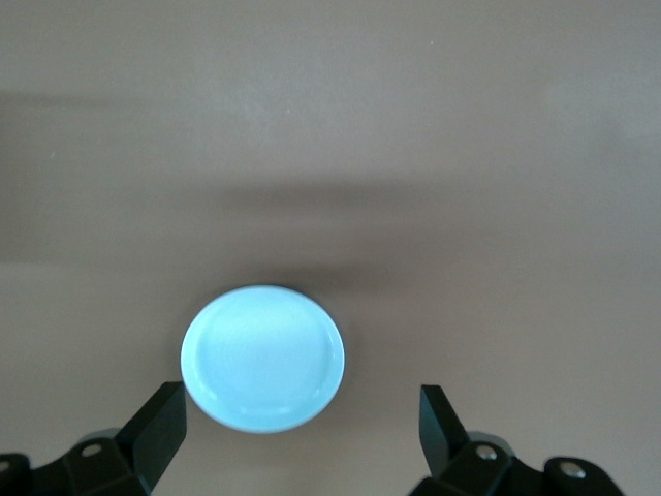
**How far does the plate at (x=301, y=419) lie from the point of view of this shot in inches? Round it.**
Roughly 19 inches from the viewpoint.

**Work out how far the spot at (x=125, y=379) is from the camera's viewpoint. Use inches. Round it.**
Maybe 18 inches.

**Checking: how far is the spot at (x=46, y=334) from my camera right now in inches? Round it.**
Close to 18 inches.

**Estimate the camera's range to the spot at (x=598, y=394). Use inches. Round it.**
Depth: 21 inches.

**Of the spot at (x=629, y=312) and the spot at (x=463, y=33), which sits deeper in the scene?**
Looks like the spot at (x=629, y=312).

